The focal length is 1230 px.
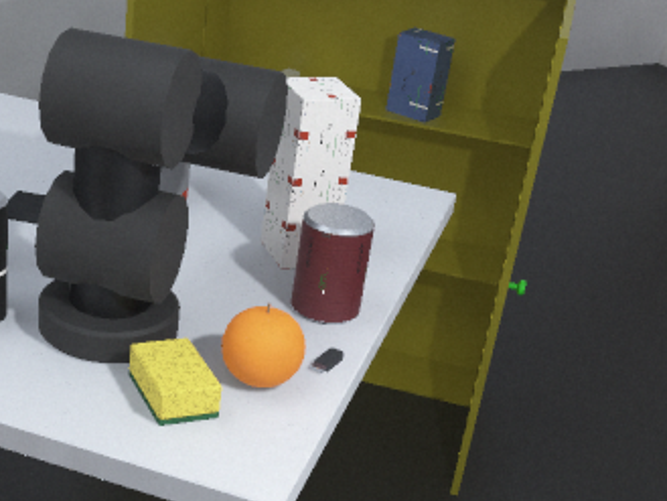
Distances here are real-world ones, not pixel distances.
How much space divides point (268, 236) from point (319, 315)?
0.176 m

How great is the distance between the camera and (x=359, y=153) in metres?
2.650

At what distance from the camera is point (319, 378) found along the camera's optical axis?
47.27 inches

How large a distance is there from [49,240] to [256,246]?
0.355 meters

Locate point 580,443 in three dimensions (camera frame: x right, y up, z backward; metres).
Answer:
(0.507, -0.398, -2.591)

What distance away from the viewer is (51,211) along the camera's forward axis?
1.139 meters

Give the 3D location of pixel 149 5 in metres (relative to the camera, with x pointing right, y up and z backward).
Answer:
(-0.324, 0.431, -2.171)

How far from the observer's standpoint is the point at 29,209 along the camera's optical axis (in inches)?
56.95

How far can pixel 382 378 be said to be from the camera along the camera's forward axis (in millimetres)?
2700

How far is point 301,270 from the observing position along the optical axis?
128.9cm

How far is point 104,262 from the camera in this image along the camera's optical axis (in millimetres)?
1134

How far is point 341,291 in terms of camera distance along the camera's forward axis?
4.203ft

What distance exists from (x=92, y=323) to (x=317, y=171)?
1.083ft
